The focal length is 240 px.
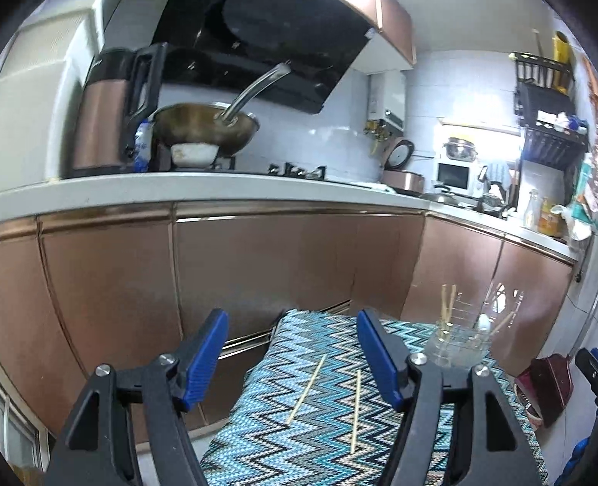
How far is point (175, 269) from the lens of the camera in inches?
15.21

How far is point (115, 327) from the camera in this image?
1.057ft

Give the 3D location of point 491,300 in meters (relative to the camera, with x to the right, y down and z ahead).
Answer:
(0.957, 0.276, 0.846)

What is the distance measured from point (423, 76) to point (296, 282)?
199.4cm

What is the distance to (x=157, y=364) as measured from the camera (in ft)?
0.22

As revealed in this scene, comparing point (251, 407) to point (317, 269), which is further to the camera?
point (317, 269)

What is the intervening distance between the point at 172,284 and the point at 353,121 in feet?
4.78

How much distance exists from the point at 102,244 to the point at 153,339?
219mm

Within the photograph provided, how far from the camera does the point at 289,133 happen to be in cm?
111.3

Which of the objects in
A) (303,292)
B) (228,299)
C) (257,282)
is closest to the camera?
(228,299)

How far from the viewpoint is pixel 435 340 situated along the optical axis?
0.39 meters

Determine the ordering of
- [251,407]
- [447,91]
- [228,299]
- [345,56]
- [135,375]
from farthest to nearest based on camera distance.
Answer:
[447,91] > [345,56] > [228,299] > [251,407] > [135,375]

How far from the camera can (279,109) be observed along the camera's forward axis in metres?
1.04

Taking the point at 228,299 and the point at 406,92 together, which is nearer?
the point at 228,299

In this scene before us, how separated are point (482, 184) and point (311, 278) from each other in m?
1.41

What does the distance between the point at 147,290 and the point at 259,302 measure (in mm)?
263

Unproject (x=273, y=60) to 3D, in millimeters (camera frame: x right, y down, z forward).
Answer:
(-99, -747, 745)

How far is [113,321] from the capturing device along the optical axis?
1.047 feet

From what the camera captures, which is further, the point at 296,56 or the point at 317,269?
the point at 296,56

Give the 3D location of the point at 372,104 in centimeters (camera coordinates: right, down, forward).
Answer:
(51.8, -96.7, 138.7)

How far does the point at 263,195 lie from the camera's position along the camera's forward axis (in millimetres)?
461

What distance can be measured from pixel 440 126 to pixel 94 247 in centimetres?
207.4

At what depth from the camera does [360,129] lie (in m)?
1.45
